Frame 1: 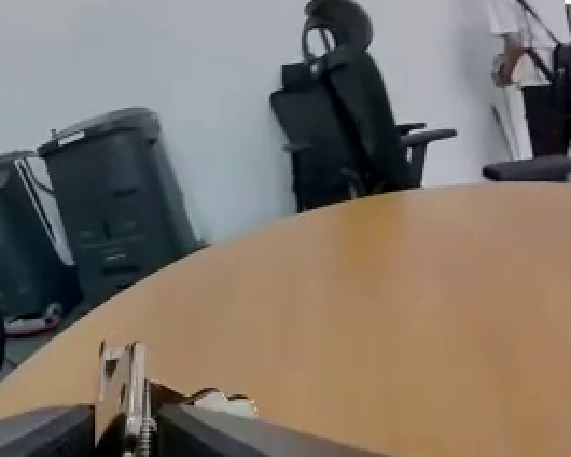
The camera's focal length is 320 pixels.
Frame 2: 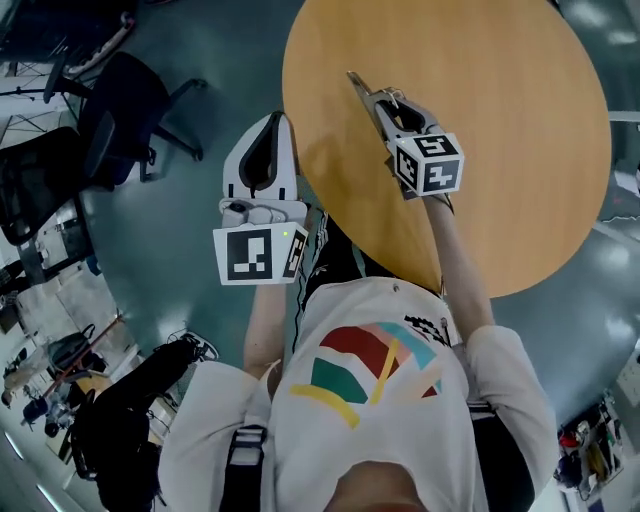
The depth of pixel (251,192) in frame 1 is 7.0 feet.
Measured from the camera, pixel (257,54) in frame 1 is 6.2 feet away.
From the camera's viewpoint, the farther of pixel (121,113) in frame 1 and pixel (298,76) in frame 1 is pixel (298,76) in frame 1.
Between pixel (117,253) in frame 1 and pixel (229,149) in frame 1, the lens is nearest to pixel (117,253) in frame 1.
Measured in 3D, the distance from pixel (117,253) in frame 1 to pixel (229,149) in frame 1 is 3.2 feet.
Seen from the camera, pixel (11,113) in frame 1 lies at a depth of 5.5 feet.
